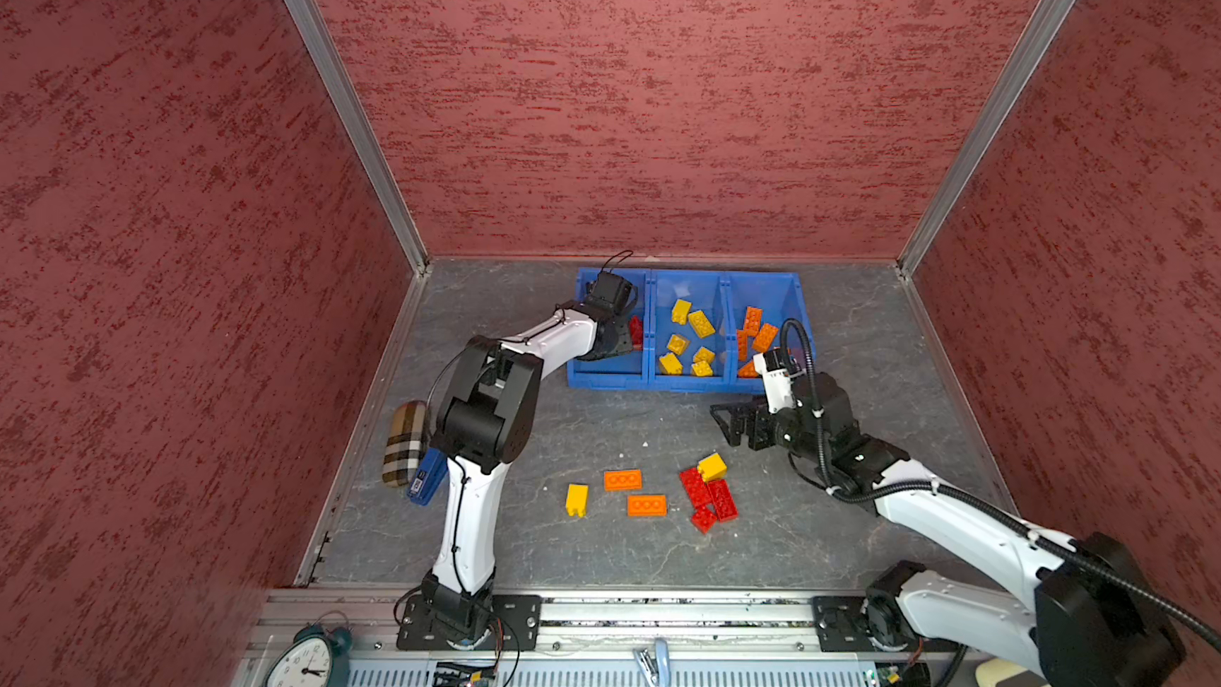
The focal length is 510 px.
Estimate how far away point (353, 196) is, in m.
1.010
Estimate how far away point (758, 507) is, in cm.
87.5
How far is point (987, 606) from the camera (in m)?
0.540
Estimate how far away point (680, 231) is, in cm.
120.7
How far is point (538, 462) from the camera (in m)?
0.924
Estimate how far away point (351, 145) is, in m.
0.998
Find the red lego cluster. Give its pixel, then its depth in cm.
(711, 500), 86.4 cm
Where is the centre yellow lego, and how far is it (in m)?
(712, 467), 0.892 m
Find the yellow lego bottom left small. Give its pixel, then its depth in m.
(577, 497), 0.859 m
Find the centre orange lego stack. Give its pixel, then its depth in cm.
(636, 505), 86.8 cm
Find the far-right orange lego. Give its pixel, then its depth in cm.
(754, 314), 112.0 cm
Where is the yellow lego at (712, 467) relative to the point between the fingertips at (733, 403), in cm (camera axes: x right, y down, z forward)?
-2.9, 11.9, 4.0
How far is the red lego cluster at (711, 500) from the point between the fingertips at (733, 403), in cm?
17.1
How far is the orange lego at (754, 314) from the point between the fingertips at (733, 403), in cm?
31.8
